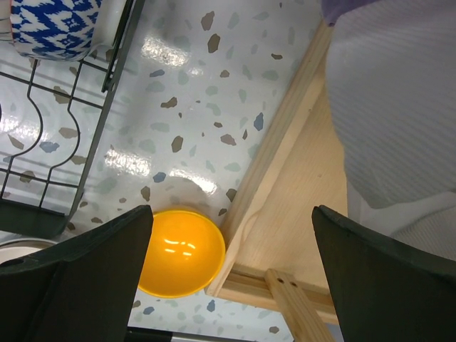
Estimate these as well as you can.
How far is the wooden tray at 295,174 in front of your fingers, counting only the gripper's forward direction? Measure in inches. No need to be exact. 6 in.
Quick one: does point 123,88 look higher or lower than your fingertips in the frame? Higher.
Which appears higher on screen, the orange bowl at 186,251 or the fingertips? The fingertips.
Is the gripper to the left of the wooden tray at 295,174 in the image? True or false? True.
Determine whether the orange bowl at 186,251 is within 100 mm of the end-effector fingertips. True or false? False.
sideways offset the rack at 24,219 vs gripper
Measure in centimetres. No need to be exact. Left 21 cm.
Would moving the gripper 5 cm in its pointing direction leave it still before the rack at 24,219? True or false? True.
